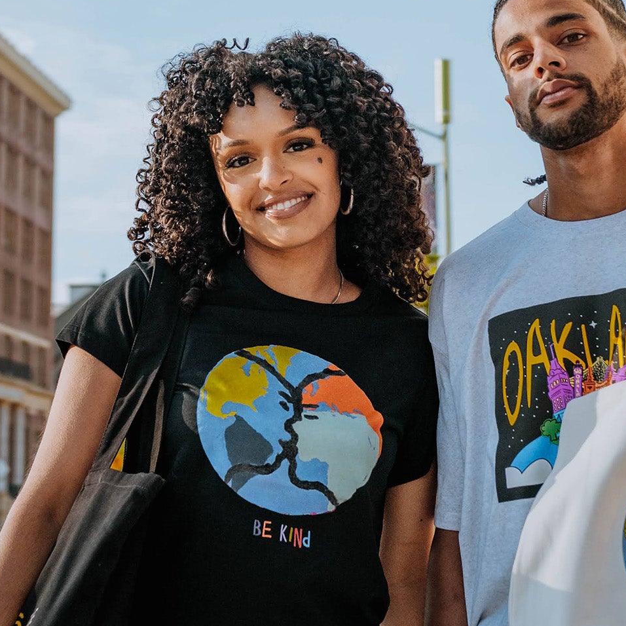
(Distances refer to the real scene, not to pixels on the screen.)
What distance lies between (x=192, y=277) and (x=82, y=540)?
1.86 ft

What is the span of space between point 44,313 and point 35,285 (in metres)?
2.42

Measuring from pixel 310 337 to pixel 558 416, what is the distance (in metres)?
0.56

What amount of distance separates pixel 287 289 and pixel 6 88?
6917cm

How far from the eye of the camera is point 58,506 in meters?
2.25

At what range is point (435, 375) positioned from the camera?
2467 mm

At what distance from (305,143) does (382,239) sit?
28cm

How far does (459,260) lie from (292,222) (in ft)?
1.09

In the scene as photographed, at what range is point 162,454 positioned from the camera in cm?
227

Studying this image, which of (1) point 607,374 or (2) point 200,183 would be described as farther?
(2) point 200,183

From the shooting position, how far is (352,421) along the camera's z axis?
7.63 feet

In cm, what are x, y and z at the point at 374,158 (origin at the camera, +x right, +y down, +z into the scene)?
(13, -32, 271)

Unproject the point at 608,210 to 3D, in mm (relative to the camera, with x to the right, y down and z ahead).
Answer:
(501, -174, 2186)

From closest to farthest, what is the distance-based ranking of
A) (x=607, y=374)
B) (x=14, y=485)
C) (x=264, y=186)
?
(x=607, y=374) < (x=264, y=186) < (x=14, y=485)

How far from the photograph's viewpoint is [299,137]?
8.28 ft

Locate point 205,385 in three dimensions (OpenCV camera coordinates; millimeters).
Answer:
(-186, 127, 2303)

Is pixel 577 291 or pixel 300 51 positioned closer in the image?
pixel 577 291

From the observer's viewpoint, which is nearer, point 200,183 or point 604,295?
point 604,295

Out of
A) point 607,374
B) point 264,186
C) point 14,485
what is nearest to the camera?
point 607,374

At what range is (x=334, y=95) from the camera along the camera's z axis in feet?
8.42

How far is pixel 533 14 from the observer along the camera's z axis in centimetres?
226

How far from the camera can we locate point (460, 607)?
2.17m

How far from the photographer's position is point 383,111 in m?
2.74
